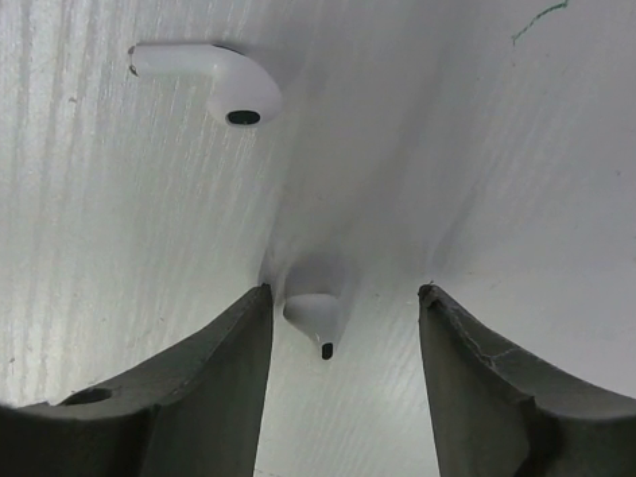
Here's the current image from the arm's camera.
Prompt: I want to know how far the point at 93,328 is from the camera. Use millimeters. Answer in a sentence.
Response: Looking through the camera, the point at 93,328 is about 156 mm away.

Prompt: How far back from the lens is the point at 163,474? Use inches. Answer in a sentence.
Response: Looking through the camera, the point at 163,474 is about 2.5 in away.

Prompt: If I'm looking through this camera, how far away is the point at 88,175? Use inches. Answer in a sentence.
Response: The camera sees the point at 88,175 at a depth of 5.1 in.

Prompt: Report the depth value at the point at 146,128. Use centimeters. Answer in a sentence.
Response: The point at 146,128 lies at roughly 12.4 cm from the camera.

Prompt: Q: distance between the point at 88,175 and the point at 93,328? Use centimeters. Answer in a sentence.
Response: The Euclidean distance from the point at 88,175 to the point at 93,328 measures 5.0 cm.

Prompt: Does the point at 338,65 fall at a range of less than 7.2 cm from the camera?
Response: no

